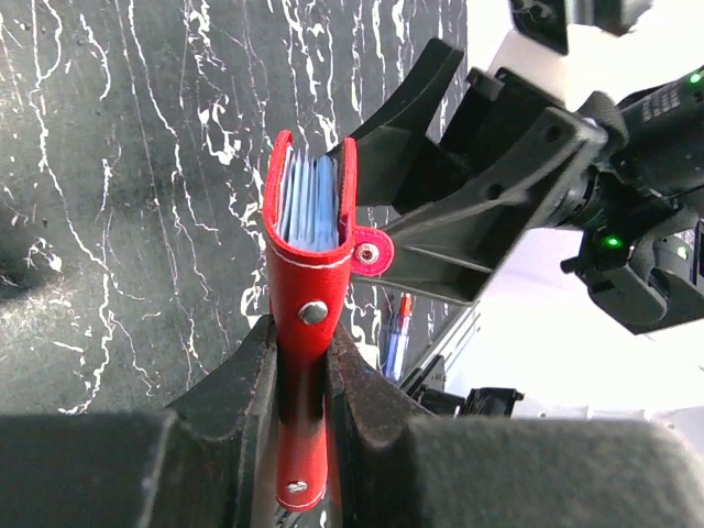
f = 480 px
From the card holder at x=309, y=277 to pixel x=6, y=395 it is 0.197 m.
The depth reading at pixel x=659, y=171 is 0.262 m.
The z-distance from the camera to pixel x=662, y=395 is 0.789 m.
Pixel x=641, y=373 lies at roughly 0.793 m from the camera.
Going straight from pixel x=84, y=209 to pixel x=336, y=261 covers 0.192 m.
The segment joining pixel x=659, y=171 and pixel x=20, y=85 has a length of 0.317 m.
